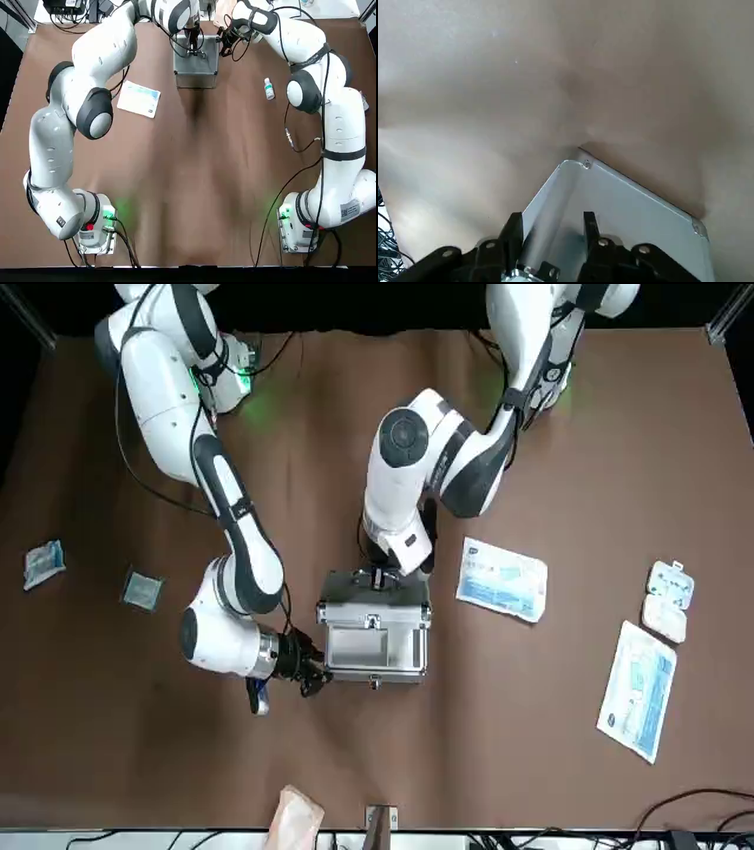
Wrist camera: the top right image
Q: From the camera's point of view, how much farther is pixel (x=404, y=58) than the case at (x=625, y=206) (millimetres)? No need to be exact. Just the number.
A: 33
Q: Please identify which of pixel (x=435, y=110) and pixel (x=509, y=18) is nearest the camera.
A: pixel (x=509, y=18)
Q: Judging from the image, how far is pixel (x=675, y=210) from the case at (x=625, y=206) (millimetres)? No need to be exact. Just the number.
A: 60
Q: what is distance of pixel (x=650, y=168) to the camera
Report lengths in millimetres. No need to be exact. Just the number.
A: 209
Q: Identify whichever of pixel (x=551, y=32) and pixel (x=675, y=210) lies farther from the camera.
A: pixel (x=675, y=210)
